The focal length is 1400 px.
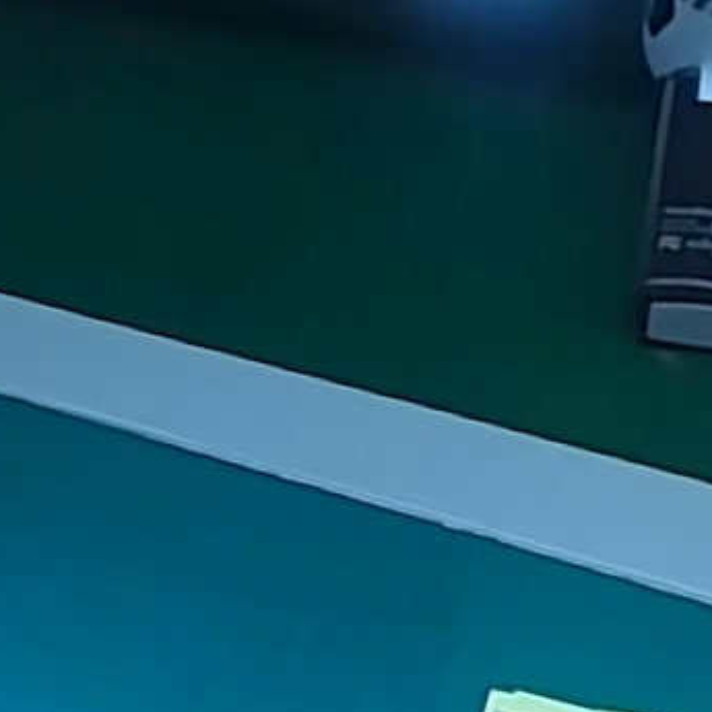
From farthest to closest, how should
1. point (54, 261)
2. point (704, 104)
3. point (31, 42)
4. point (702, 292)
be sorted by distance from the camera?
point (54, 261)
point (31, 42)
point (704, 104)
point (702, 292)

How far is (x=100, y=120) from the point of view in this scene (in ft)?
6.440

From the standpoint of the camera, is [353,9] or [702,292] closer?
[702,292]

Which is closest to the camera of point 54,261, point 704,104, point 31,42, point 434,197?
point 704,104

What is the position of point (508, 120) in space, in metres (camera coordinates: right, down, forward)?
(0.242, -0.374, 2.204)

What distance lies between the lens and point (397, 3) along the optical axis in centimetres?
214.7

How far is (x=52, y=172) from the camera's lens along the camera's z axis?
1925 millimetres

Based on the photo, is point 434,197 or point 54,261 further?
point 434,197

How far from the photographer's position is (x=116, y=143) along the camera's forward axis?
197.6 centimetres

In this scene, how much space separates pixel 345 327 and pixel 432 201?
0.249m

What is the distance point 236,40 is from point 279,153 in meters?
0.192

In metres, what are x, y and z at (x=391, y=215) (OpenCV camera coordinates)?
(0.056, -0.226, 2.240)

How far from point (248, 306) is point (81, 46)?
47.6 cm

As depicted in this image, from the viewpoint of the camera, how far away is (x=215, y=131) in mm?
2083

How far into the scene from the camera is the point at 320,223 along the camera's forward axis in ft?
7.209

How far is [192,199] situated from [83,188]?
0.187 metres

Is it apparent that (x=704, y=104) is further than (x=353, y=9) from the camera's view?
No

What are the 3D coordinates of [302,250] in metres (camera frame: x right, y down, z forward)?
(-0.084, -0.165, 2.187)

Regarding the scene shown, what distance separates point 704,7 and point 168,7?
1.556m

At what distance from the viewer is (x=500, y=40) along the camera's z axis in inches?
86.54

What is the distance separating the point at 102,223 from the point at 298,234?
1.032 feet

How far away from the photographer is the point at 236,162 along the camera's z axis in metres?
2.119

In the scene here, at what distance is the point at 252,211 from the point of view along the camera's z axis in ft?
7.000
